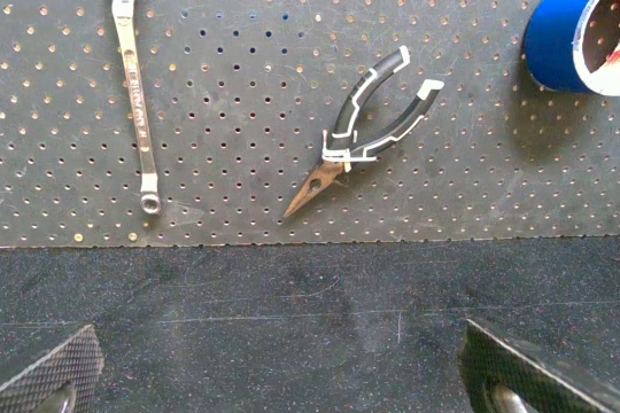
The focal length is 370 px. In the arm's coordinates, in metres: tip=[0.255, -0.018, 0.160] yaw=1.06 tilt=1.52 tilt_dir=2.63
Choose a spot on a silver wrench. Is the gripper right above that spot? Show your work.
Silver wrench: at (137, 104)
Where the gripper would land: below the image
Gap right in the image ≈ -0.121 m
Gap up in the image ≈ 0.224 m
Image right, in the arm's axes = (cos(yaw), sin(yaw)) = (cos(1.06), sin(1.06)) = (0.489, 0.872)
Image up, in the arm's axes = (-sin(yaw), cos(yaw)) = (-0.872, 0.489)
Move = gap right * image right + gap up * image up = -0.121 * (0.489, 0.872) + 0.224 * (-0.872, 0.489) = (-0.254, 0.004) m
New position = tip + move = (0.255, -0.018) + (-0.254, 0.004) = (0.001, -0.014) m
Distance to move = sqrt((-0.254)^2 + 0.004^2) = 0.254 m
Lined up (within 0.02 m)? 0.254 >= 0.02, so no
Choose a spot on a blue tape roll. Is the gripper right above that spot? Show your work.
Blue tape roll: at (553, 52)
Where the gripper would land: below the image
Gap right in the image ≈ 0.203 m
Gap up in the image ≈ 0.258 m
Image right, in the arm's axes = (cos(yaw), sin(yaw)) = (cos(1.06), sin(1.06)) = (0.489, 0.872)
Image up, in the arm's axes = (-sin(yaw), cos(yaw)) = (-0.872, 0.489)
Move = gap right * image right + gap up * image up = 0.203 * (0.489, 0.872) + 0.258 * (-0.872, 0.489) = (-0.126, 0.303) m
New position = tip + move = (0.255, -0.018) + (-0.126, 0.303) = (0.129, 0.285) m
Distance to move = sqrt((-0.126)^2 + 0.303^2) = 0.328 m
Lined up (within 0.02 m)? 0.328 >= 0.02, so no
